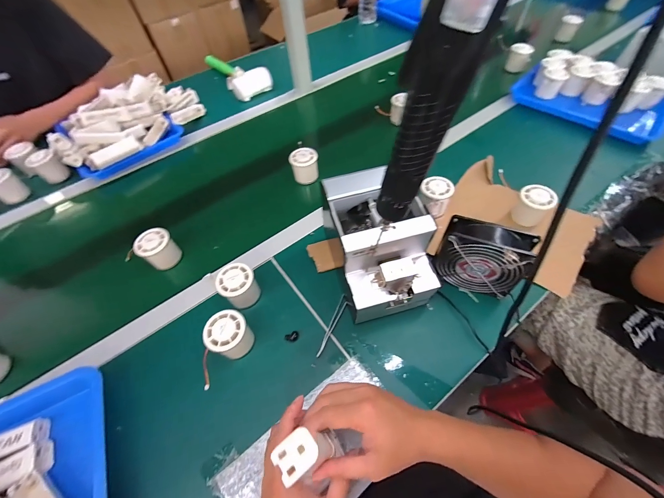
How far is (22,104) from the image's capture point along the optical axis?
0.857 meters

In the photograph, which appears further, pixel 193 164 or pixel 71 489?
pixel 193 164

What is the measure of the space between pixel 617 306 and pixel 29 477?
3.297ft

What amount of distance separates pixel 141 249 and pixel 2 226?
1.528ft

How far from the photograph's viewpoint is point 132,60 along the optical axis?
1878mm

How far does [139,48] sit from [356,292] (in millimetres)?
2398

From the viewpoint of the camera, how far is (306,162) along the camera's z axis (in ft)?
1.989

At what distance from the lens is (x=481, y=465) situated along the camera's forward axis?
30.9 cm

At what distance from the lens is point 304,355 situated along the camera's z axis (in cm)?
43.0

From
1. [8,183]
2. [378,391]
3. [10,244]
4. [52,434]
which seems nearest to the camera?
[378,391]

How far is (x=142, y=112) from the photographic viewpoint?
720mm

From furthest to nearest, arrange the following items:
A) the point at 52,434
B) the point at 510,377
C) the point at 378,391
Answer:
the point at 510,377, the point at 52,434, the point at 378,391

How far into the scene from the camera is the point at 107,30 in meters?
1.754

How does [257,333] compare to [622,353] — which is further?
[622,353]

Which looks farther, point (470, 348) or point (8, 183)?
point (8, 183)

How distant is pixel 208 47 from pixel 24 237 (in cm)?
201.9

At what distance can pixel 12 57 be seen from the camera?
0.790 metres

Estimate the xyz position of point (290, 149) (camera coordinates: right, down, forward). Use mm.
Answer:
(-94, -226, 645)

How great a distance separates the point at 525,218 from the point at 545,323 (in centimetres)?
27.8

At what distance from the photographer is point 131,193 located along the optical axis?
2.638 ft

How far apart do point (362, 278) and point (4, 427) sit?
523 mm

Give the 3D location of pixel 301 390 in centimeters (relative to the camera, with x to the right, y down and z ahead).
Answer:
(-4.4, 20.6, 41.3)

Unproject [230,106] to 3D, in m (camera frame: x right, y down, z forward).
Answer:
(-0.302, -0.422, 0.844)
